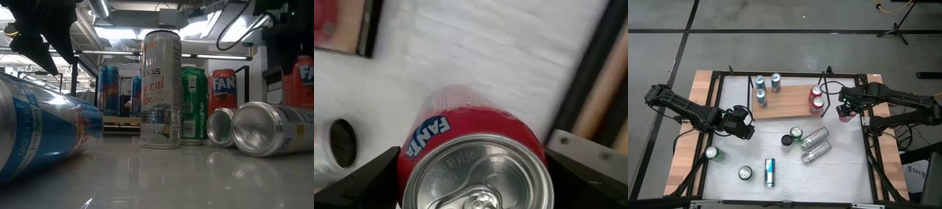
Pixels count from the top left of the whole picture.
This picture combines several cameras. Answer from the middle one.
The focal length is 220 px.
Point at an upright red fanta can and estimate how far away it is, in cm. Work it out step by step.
Pixel: (473, 182)
Edge pixels: (398, 168), (546, 168)
Size in the image = 546 - 398 = 148 px
Physical size ≈ 5.4 cm
Distance from the camera = focal length × physical size / size in the image = 220 × 5.4 / 148 = 8.0 cm
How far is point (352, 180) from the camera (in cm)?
7.1
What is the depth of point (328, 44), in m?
0.192
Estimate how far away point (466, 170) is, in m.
0.075
